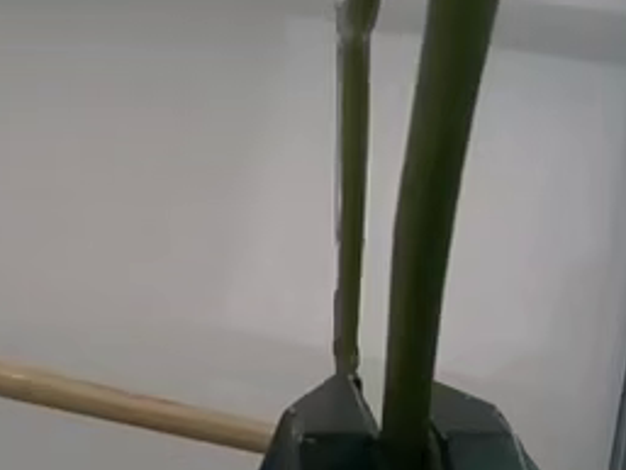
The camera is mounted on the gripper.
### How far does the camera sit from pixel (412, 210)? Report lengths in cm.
roughly 7.1 cm

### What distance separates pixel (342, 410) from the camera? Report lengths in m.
roughly 0.080 m

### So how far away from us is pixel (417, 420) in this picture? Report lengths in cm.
roughly 7.6 cm

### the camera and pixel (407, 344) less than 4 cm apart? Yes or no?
no

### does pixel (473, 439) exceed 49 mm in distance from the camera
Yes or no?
yes

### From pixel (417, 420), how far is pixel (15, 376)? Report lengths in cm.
roughly 74.8 cm

